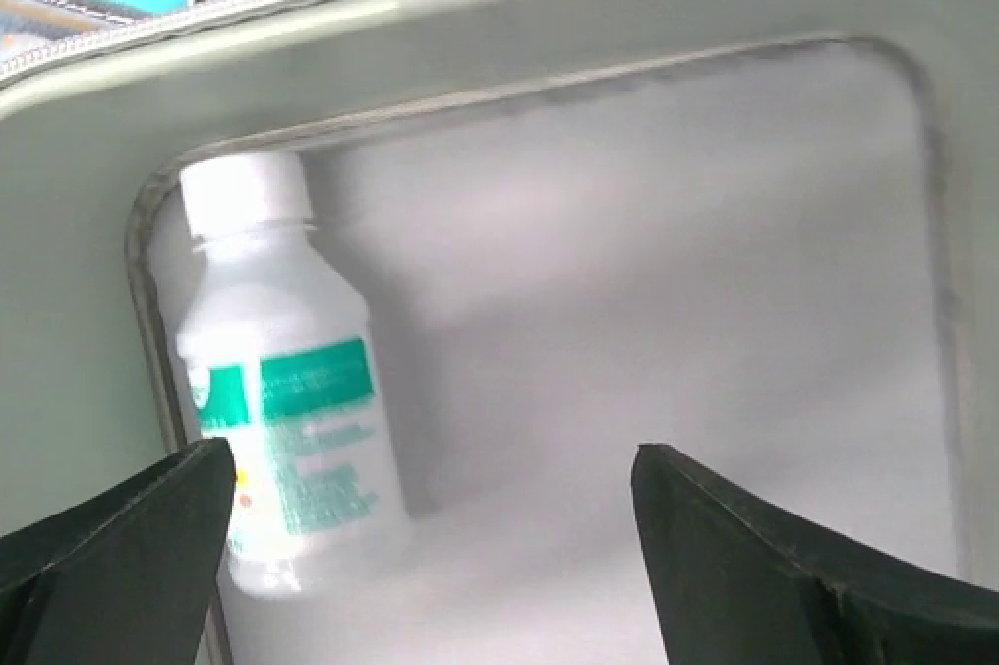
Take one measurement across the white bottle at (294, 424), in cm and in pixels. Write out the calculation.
Actual size ≈ 10.0 cm
Endpoints: (232, 156), (332, 584)
Size in pixels = √((332 − 232)² + (584 − 156)²) = 440 px
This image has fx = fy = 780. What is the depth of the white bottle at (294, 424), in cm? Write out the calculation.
Depth = focal length × actual size ÷ size in pixels = 780 × 10.0 ÷ 440 = 17.7 cm
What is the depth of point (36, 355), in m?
0.17
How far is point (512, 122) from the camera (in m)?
0.19
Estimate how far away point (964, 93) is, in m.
0.17
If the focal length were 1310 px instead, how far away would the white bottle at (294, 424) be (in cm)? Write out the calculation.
Depth = focal length × actual size ÷ size in pixels = 1310 × 10.0 ÷ 440 = 29.8 cm
